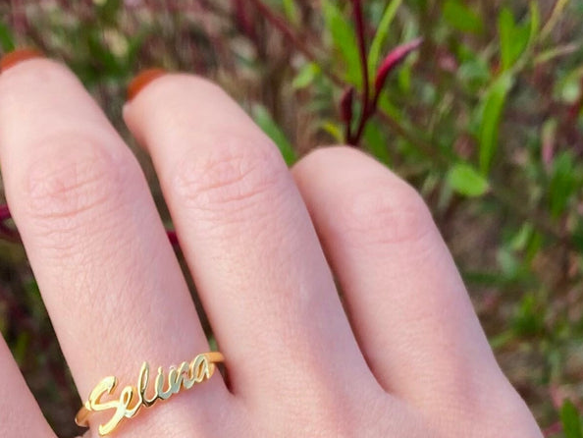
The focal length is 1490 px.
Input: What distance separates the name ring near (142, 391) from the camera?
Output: around 19.3 cm
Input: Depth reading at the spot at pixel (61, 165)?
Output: around 20.6 cm
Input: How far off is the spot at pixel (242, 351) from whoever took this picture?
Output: around 20.3 cm
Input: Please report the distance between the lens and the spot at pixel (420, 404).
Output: around 20.6 cm
